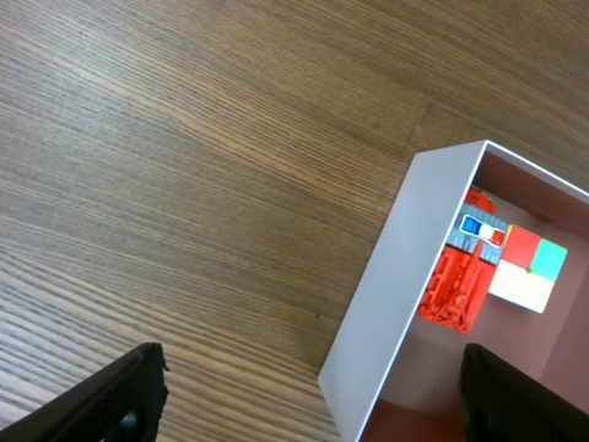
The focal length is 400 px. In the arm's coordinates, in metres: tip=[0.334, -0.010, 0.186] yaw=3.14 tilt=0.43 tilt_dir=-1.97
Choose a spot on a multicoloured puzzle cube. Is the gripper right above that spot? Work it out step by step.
Multicoloured puzzle cube: at (530, 264)
Going straight down, the gripper lands at: (265, 252)
Gap right in the image ~ 0.177 m
Gap up in the image ~ -0.005 m
Image right, in the arm's axes = (cos(yaw), sin(yaw)) = (cos(3.14), sin(3.14)) = (-1.000, 0.002)
Image up, in the arm's axes = (-sin(yaw), cos(yaw)) = (-0.002, -1.000)
Move = gap right * image right + gap up * image up = 0.177 * (-1.000, 0.002) + (-0.005) * (-0.002, -1.000) = (-0.177, 0.005) m
Goal = tip + move = (0.334, -0.010) + (-0.177, 0.005) = (0.157, -0.005) m
Length of the move = sqrt((-0.177)**2 + 0.005**2) = 0.177 m
Lined up (within 0.02 m)? 0.177 >= 0.02, so no
